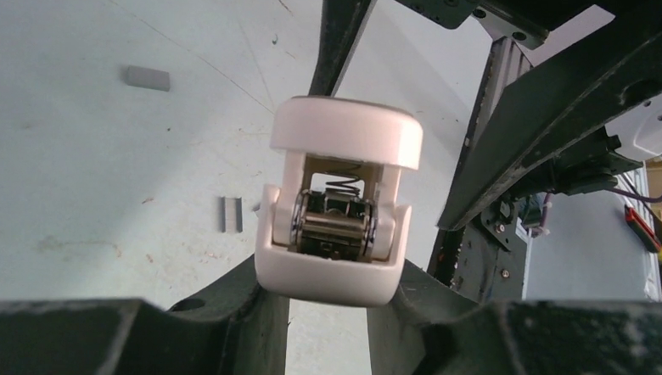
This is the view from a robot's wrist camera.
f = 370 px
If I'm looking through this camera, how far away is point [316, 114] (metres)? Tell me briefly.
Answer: The range from the camera to point [316, 114] is 0.064 metres.
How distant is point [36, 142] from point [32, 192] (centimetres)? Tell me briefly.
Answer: The segment joining point [32, 192] and point [36, 142] has a length of 3.0 centimetres.
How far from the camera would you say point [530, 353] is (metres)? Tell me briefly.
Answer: The camera sees point [530, 353] at a depth of 0.031 metres.
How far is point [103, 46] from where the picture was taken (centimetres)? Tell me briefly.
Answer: The distance between the lens and point [103, 46] is 24.7 centimetres.
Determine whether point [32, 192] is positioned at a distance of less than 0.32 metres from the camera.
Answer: yep
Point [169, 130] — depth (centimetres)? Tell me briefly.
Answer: The depth of point [169, 130] is 25.7 centimetres.
